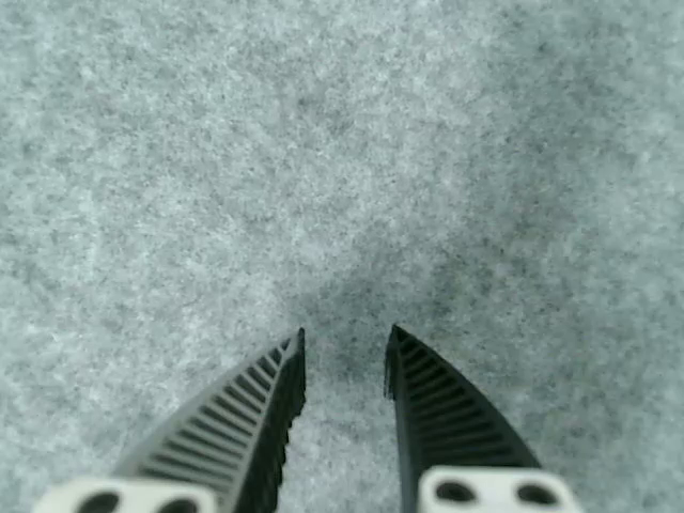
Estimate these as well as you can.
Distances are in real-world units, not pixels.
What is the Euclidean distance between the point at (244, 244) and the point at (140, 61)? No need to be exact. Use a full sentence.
The distance of the point at (244, 244) from the point at (140, 61) is about 0.05 m.
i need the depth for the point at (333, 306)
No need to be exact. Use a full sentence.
The point at (333, 306) sits 0.13 m from the camera.
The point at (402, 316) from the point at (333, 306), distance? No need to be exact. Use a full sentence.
Between the point at (402, 316) and the point at (333, 306), the distance is 0.02 m.
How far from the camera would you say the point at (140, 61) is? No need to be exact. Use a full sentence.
The point at (140, 61) appears at a camera distance of 0.12 m.
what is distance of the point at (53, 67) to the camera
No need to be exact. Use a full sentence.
Judging by eye, the point at (53, 67) is 0.12 m from the camera.
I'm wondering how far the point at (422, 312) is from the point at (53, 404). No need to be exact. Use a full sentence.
The 3D distance between the point at (53, 404) and the point at (422, 312) comes to 0.10 m.
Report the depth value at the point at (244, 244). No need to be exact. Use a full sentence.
Seen from the camera, the point at (244, 244) lies at a depth of 0.13 m.
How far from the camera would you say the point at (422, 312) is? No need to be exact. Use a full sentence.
From the lens, the point at (422, 312) is about 0.14 m away.
